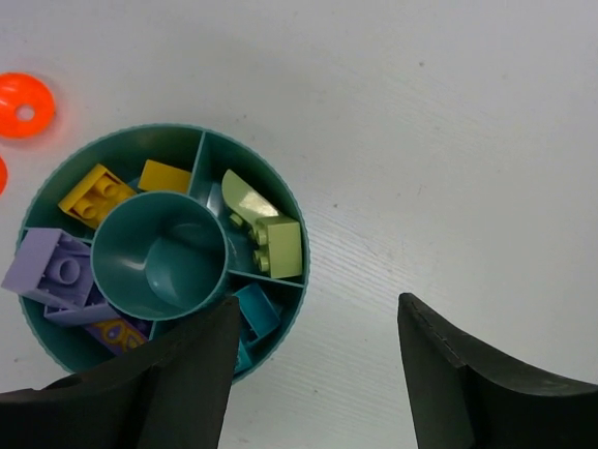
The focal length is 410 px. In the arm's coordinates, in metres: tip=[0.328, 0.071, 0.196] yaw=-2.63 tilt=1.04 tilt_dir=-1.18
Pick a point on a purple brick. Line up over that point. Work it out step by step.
Purple brick: pixel (49, 273)
Spot straight below the gripper: (295, 308)
Error right in the image ≈ -0.118 m
Error up in the image ≈ 0.017 m
Image right, in the arm's axes = (cos(yaw), sin(yaw)) = (cos(-2.63), sin(-2.63)) = (-0.872, -0.490)
Image up, in the arm's axes = (-sin(yaw), cos(yaw)) = (0.490, -0.872)
Move = error right × image right + error up × image up = -0.118 × (-0.872, -0.490) + 0.017 × (0.490, -0.872) = (0.111, 0.043) m
Target = tip + move = (0.328, 0.071) + (0.111, 0.043) = (0.439, 0.114) m
Length of the move = √(0.111² + 0.043²) = 0.119 m
Lined up to begin with (within 0.02 m)? 0.119 ≥ 0.02, so no
